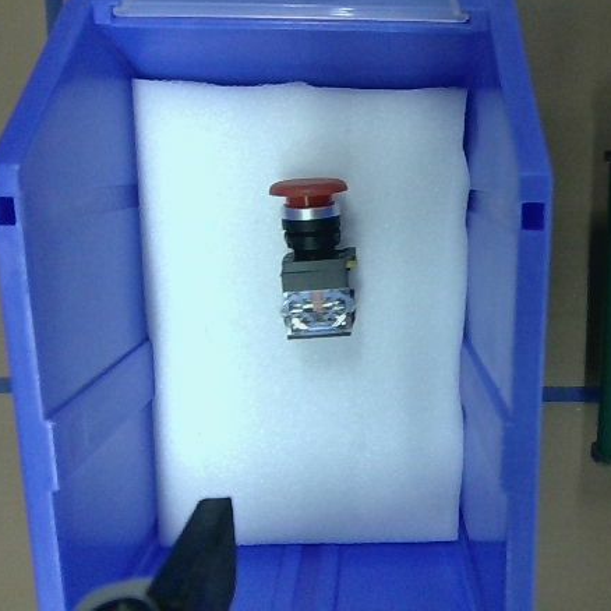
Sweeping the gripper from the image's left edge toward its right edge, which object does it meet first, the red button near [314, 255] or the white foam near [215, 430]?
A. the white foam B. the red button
A
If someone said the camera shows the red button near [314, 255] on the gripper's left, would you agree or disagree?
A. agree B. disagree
A
